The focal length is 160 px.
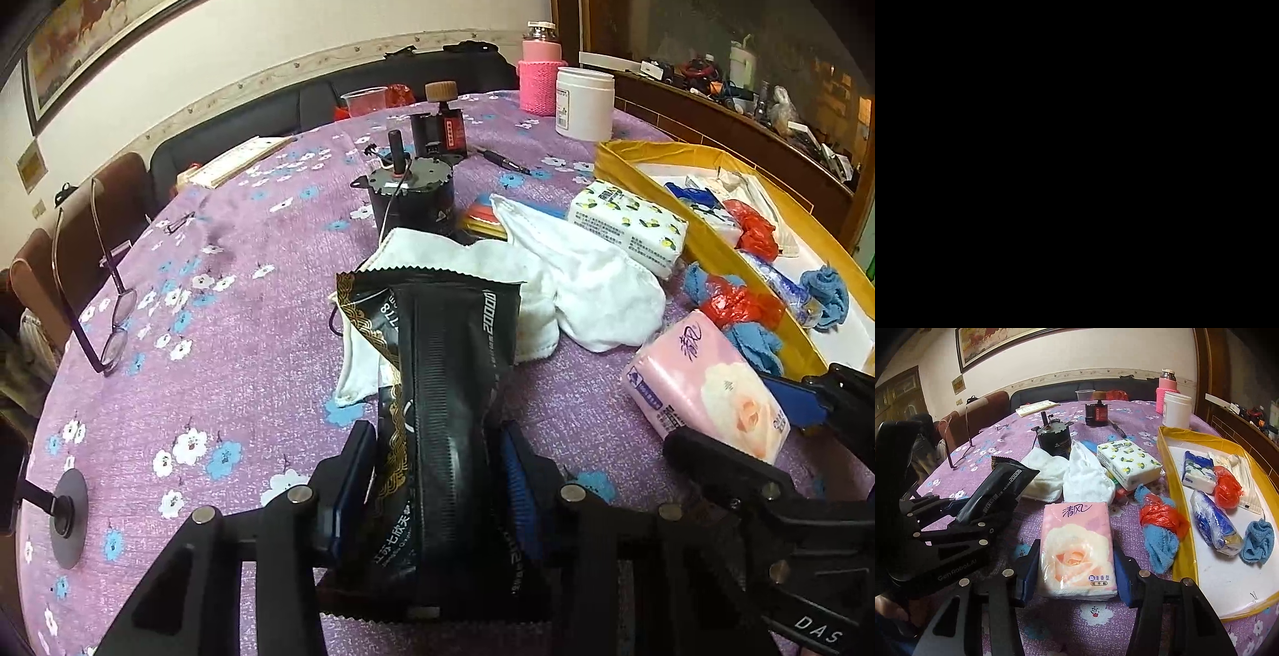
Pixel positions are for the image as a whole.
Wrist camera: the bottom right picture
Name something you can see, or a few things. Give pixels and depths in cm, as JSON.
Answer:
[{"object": "lemon-print tissue pack", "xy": [1130, 464], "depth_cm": 15.7}, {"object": "blue cloth", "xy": [1162, 547], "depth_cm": 10.9}, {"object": "pink rose-print tissue pack", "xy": [1077, 530], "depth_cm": 11.2}, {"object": "black motor", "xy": [1054, 439], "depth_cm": 23.9}, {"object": "yellow-walled tray", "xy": [1183, 542], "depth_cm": 10.2}, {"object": "white jar", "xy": [1176, 409], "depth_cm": 28.4}]

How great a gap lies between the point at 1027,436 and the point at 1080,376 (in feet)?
4.971

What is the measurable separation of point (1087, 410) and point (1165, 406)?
0.732ft

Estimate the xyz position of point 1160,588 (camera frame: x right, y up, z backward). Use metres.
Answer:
(0.044, -0.044, -0.061)

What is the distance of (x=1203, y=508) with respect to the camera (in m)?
0.116

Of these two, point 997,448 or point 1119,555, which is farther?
point 997,448

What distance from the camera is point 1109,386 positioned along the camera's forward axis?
45.61 inches

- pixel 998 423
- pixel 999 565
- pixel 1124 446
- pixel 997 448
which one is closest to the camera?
pixel 999 565

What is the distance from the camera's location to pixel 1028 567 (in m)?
0.083

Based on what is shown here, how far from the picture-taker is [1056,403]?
0.627m

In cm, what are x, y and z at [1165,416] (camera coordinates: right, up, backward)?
(25.4, 24.1, -33.2)

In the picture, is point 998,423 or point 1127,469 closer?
point 1127,469

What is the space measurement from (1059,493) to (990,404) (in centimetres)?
177.4

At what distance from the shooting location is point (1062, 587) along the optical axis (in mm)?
87

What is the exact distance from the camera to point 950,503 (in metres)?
0.133

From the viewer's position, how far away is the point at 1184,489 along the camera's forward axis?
17.7 cm

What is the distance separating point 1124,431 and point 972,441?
1.664 feet

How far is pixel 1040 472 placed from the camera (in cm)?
19.9
